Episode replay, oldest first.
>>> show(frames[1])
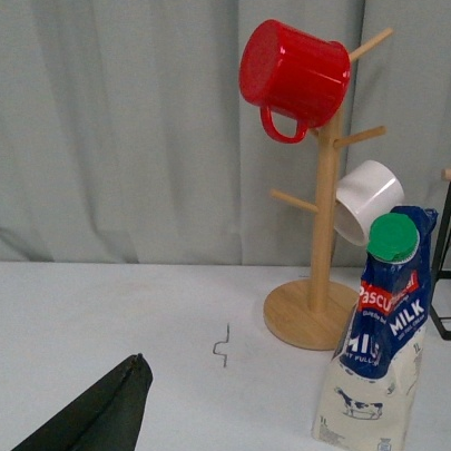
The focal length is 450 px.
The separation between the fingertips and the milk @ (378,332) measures 20.6 centimeters.
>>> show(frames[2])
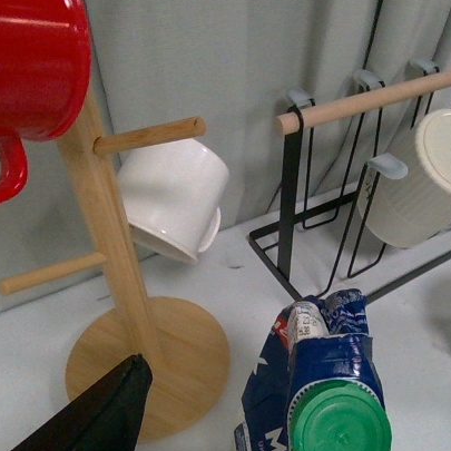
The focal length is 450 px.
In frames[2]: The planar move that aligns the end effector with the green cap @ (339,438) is 0.8 centimeters to the right and 3.9 centimeters down.
